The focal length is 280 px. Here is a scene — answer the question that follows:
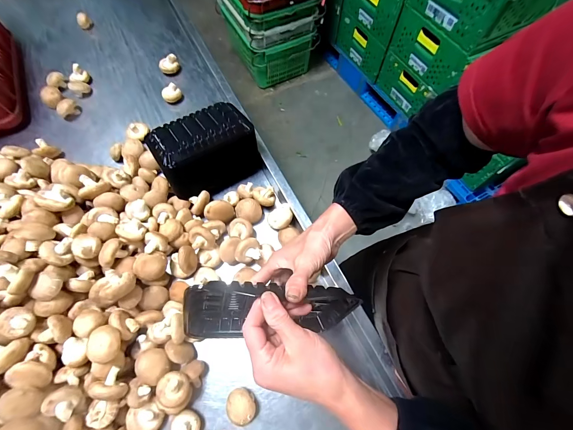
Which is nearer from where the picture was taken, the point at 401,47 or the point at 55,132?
the point at 55,132

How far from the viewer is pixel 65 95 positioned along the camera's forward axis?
0.717 metres

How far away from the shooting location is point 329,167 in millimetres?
1520

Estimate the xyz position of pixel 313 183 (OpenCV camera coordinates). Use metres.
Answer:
(0.137, -0.163, 1.446)

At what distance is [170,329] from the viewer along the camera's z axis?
0.455m

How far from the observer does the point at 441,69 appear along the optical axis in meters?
1.211

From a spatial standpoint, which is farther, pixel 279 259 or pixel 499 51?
pixel 279 259

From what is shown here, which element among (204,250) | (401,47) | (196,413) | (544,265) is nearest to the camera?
(544,265)

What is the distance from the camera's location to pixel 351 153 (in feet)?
5.160

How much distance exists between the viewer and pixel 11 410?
35.0 centimetres

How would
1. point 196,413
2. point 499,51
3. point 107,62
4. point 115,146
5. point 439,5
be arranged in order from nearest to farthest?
point 499,51 → point 196,413 → point 115,146 → point 107,62 → point 439,5

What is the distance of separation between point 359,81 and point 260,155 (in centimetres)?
131.5

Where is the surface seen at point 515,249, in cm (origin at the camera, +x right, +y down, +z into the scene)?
(16.7, 2.5, 20.7)

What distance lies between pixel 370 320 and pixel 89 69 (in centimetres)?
95.0

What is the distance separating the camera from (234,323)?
1.173ft

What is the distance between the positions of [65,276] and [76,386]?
167mm

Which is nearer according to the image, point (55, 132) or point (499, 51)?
point (499, 51)

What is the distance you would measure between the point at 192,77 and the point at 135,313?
616mm

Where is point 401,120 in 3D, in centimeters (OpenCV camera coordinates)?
(62.9, -51.9, 153.9)

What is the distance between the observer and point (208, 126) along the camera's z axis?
0.531m

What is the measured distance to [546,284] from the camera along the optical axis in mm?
187

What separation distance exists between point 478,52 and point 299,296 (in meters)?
1.317

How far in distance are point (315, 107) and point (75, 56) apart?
1.189 metres
